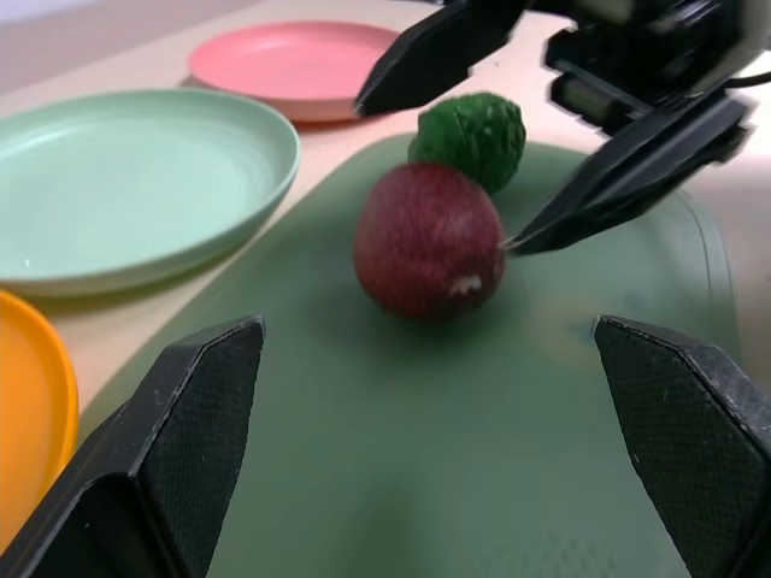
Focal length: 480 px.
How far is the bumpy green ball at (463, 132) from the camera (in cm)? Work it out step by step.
True span ≈ 5.5 cm
Endpoints: (421, 114), (520, 156)
Span in pixels = sqrt((520 - 421)^2 + (156 - 114)^2) = 108 px
Distance = focal length * true span / span in pixels = 480 * 5.5 / 108 = 24.4 cm
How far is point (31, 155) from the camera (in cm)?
29.0
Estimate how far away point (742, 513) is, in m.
0.060
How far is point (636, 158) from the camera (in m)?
0.130
